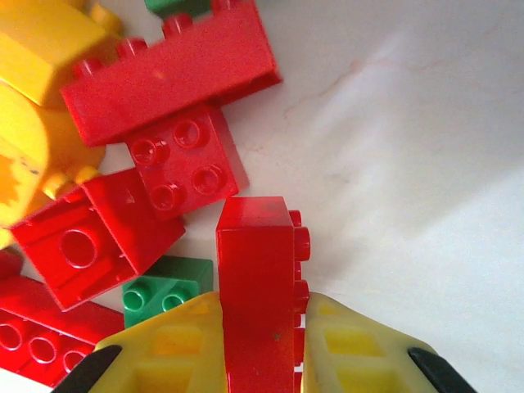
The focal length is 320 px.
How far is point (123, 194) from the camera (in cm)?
10.1
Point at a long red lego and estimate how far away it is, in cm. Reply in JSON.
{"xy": [217, 60], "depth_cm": 8.7}
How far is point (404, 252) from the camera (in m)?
0.12
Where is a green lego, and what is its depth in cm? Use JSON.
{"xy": [175, 280], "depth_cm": 11.9}
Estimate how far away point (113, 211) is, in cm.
9.5
